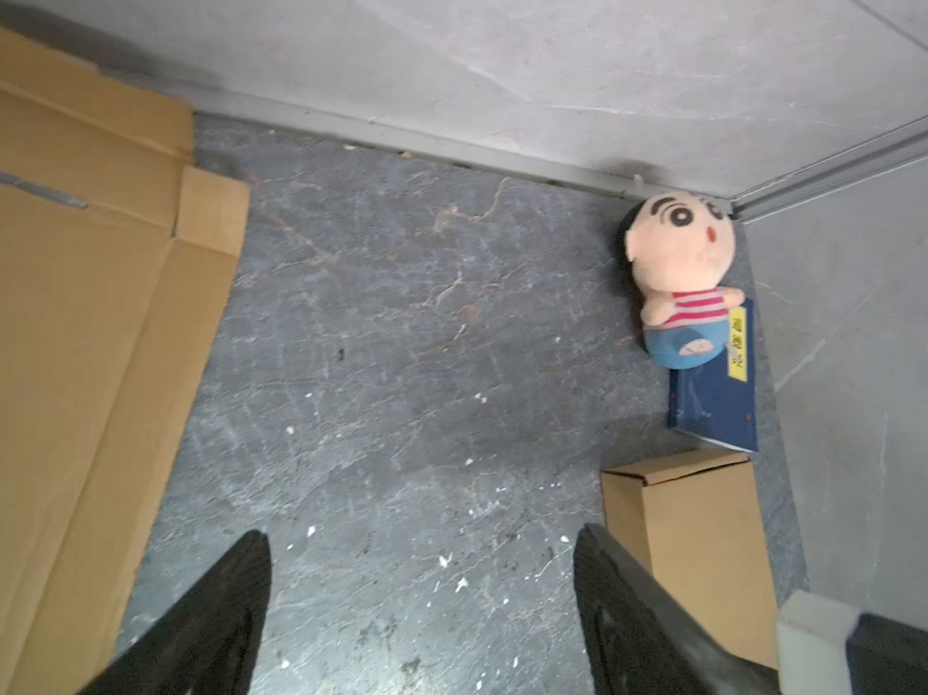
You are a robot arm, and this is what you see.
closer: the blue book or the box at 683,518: the box
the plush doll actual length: 16.4 cm
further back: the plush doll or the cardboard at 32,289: the plush doll
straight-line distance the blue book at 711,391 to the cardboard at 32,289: 63.5 cm
